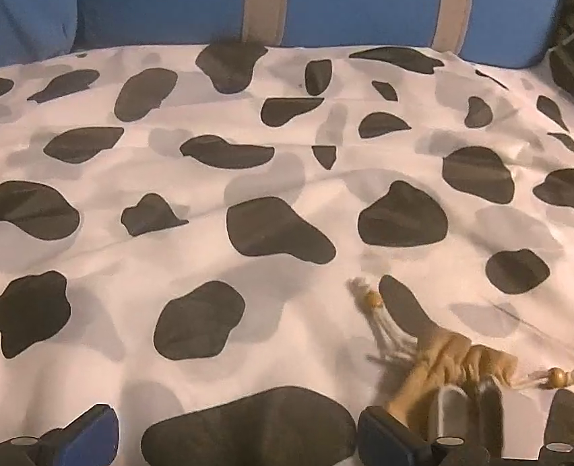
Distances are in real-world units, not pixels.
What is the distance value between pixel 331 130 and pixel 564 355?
10.32 inches

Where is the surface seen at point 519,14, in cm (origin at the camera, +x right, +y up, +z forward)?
(29.6, 28.3, 54.4)

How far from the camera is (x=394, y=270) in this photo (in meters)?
0.325

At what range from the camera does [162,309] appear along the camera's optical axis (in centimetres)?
27.9

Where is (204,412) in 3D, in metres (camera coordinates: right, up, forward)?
(-0.041, -0.090, 0.237)

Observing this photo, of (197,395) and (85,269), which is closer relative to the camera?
(197,395)

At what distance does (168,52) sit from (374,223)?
0.939 ft

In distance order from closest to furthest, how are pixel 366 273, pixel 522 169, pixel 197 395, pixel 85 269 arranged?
pixel 197 395
pixel 85 269
pixel 366 273
pixel 522 169

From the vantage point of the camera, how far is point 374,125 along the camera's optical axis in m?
0.444

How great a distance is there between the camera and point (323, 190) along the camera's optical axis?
0.372 m

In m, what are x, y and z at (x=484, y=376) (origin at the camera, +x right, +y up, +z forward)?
(0.112, -0.077, 0.256)

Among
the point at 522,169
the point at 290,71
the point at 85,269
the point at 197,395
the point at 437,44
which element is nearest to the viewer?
the point at 197,395

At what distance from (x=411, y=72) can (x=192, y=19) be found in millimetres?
230

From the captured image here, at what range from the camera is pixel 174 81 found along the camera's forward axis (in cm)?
45.3

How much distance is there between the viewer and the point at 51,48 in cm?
45.5

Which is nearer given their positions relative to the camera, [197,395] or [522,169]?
[197,395]

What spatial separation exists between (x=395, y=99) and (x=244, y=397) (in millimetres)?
336

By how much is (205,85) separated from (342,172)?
166 mm

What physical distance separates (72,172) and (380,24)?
1.215ft

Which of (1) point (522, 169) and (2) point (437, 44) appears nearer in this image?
(1) point (522, 169)

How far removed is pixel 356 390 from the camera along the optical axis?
25.9 cm

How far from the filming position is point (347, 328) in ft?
0.942

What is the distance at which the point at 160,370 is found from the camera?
0.819ft
